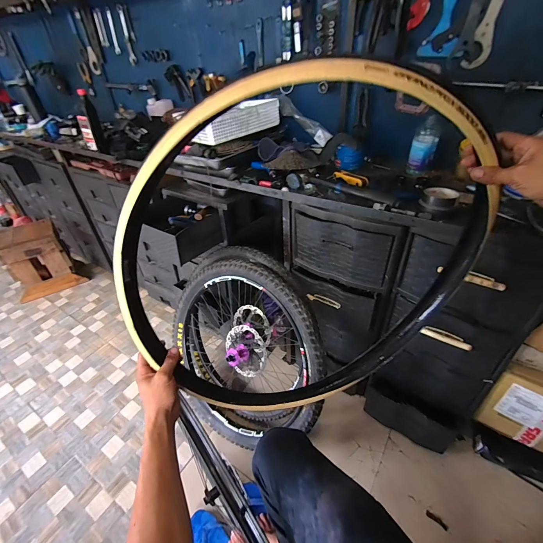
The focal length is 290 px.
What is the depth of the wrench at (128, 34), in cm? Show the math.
Opposite edges: (120, 4), (135, 65)
Physical span across the line of sight ≈ 29.6 cm
Apparent span = √((135 − 120)² + (65 − 4)²) = 63 px
Depth = focal length × physical span ÷ apparent span = 290 × 29.6 ÷ 63 = 136.3 cm
